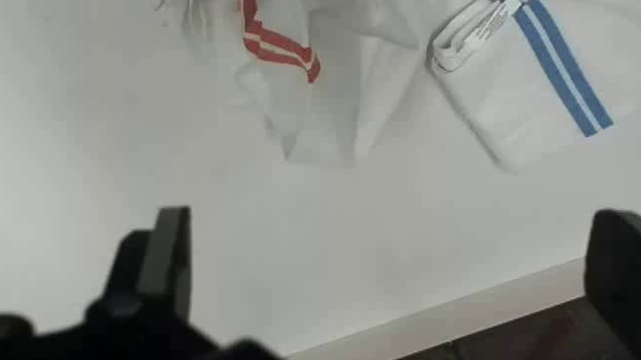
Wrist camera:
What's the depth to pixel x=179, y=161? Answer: 24.9 in.
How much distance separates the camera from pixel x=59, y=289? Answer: 26.3 in.
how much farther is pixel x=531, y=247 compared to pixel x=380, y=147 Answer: 4.1 in.
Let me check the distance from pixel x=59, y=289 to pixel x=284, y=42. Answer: 12.9 in.
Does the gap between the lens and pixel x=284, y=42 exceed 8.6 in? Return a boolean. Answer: True
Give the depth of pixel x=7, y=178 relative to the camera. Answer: 23.7 in.
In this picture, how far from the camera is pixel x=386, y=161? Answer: 27.0 in.
